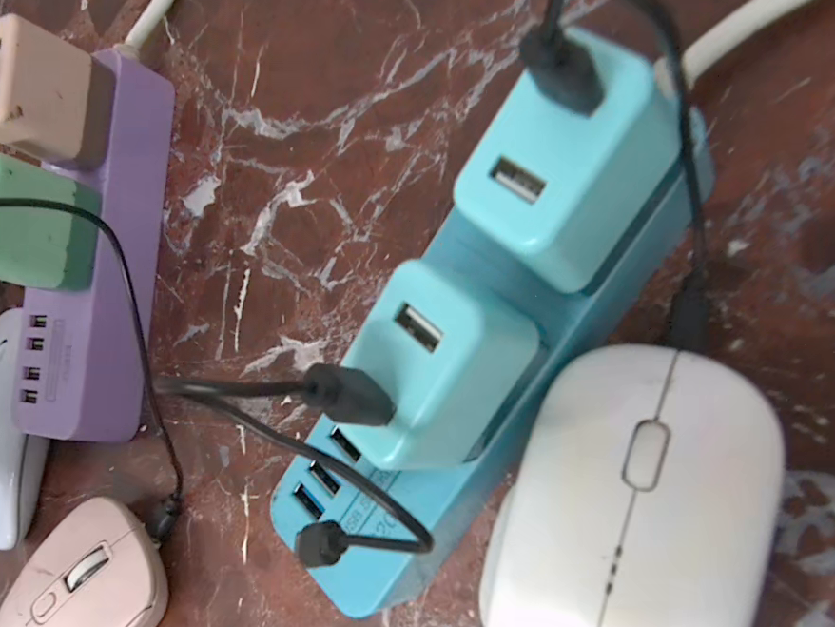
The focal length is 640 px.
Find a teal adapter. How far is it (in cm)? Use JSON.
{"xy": [562, 172], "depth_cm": 12.6}
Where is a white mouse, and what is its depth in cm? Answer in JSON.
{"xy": [626, 560], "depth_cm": 15.0}
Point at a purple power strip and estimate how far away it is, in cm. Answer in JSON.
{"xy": [81, 362], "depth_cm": 26.7}
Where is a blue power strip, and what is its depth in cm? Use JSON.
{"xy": [372, 580], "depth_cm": 18.7}
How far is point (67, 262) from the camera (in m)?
0.257
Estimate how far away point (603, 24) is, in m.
0.201
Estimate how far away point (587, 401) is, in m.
0.163
